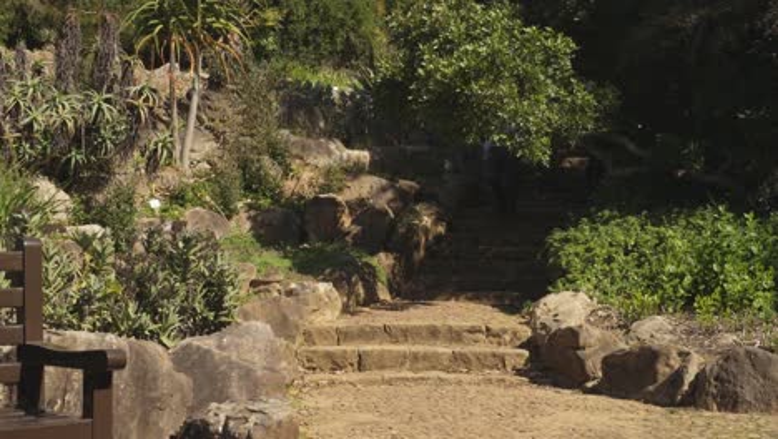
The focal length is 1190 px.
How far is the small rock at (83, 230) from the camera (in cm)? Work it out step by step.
Edge pixels: (65, 228), (105, 231)
Physical size ≈ 37.1 cm
Apparent size = √((105 - 65)² + (231 - 228)²) = 40 px
Depth = focal length · physical size / apparent size = 1190 · 37.1 / 40 = 1103.7 cm
